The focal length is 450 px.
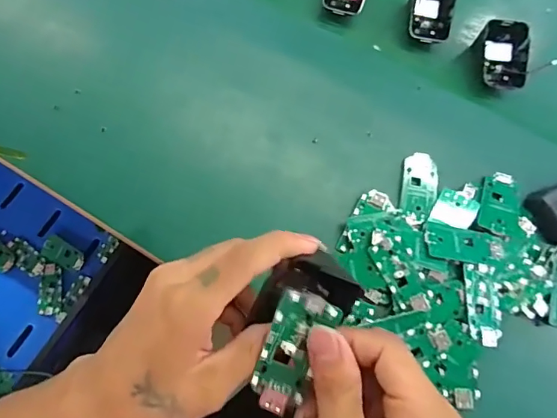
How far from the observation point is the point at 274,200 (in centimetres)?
43.6

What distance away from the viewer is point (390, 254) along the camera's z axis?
16.47 inches

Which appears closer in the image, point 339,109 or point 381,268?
point 381,268

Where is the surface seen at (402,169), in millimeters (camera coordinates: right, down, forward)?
(114, -43, 458)

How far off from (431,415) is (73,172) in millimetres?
339

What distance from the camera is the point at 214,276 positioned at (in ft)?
0.768

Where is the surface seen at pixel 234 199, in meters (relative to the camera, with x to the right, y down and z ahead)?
(-0.045, -0.012, 0.432)

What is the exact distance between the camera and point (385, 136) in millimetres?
468

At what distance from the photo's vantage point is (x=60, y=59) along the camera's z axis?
1.380 ft

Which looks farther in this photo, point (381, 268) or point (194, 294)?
point (381, 268)

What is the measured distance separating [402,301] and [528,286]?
10.7cm

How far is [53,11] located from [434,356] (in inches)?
19.13

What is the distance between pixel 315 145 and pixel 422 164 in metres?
0.101

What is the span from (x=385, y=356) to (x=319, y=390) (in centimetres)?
3.7

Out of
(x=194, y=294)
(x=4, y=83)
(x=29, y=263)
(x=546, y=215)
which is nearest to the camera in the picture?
(x=194, y=294)

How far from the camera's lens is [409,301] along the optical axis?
0.419m

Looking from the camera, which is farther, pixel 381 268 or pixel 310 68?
pixel 310 68

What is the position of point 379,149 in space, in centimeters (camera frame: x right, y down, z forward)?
(9.5, -6.3, 46.3)

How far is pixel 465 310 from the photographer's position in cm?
42.5

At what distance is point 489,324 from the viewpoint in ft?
1.401

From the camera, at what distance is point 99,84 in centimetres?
42.5

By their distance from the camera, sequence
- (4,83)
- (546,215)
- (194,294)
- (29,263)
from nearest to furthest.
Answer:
(194,294), (4,83), (546,215), (29,263)

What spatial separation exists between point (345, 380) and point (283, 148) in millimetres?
250
